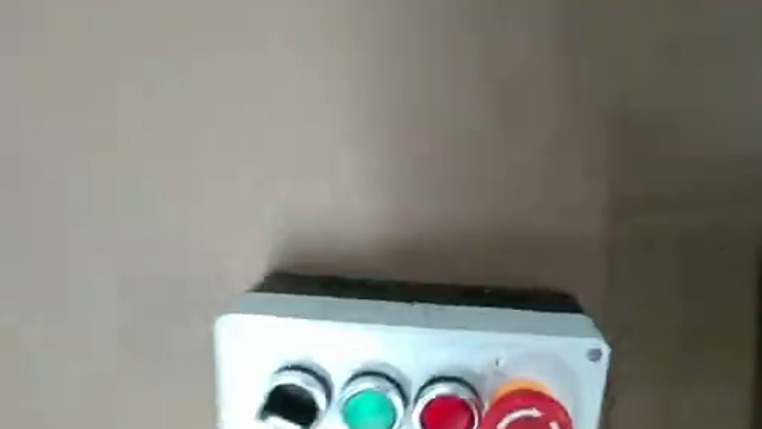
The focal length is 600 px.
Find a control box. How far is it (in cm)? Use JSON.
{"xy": [338, 367], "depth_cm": 25.7}
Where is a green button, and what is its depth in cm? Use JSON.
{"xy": [368, 412], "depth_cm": 25.2}
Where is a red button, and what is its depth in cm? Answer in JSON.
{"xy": [446, 420], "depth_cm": 25.1}
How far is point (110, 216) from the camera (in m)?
0.306
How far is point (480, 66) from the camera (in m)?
0.284
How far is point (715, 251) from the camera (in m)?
0.310
